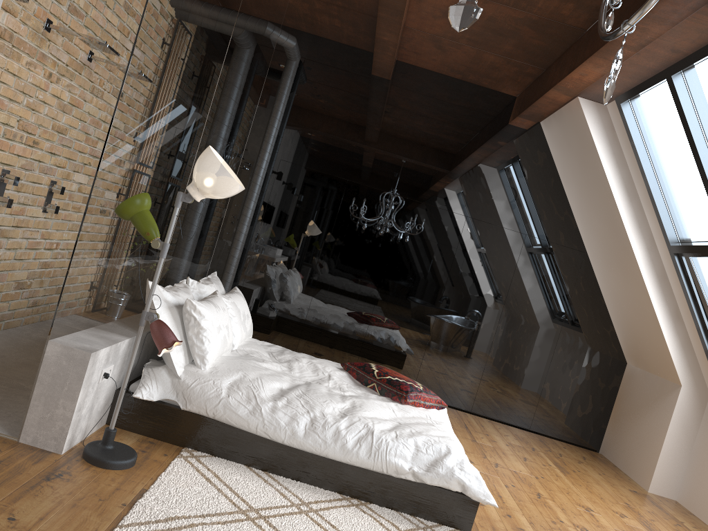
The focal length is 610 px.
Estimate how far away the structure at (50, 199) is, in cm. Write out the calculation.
Edge pixels: (54, 180), (45, 213)
Physical size ≈ 25.4 cm
Apparent size = √((54 - 45)² + (213 - 180)²) = 34 px
Distance from the camera = focal length × physical size / apparent size = 610 × 25.4 / 34 = 455.7 cm
